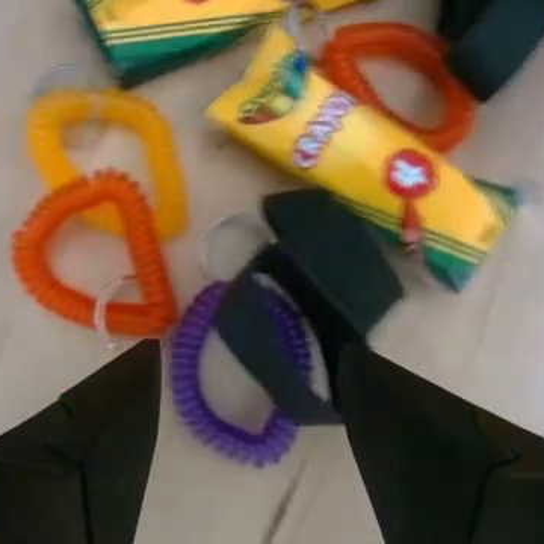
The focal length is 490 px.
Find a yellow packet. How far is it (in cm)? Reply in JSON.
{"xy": [440, 212], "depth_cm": 14.4}
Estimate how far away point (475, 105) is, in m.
0.17
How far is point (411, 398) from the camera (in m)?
0.08
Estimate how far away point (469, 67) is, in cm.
15.1
